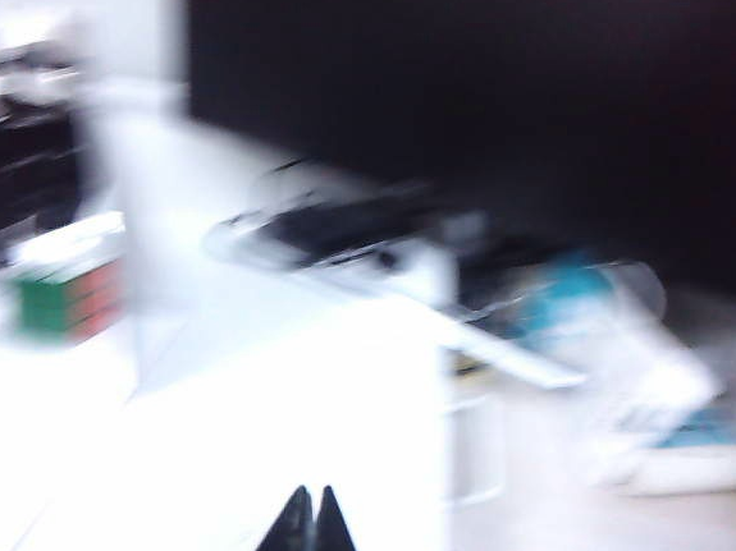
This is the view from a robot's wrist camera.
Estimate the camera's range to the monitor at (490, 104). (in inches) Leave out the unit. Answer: 16.8
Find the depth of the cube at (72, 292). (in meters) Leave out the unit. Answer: 0.421
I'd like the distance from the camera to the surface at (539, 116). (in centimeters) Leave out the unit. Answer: 41.1
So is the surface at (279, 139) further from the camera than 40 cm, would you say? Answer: yes
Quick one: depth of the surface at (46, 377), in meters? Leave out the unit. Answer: 0.387
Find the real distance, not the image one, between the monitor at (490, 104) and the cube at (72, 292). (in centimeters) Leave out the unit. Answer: 33.2
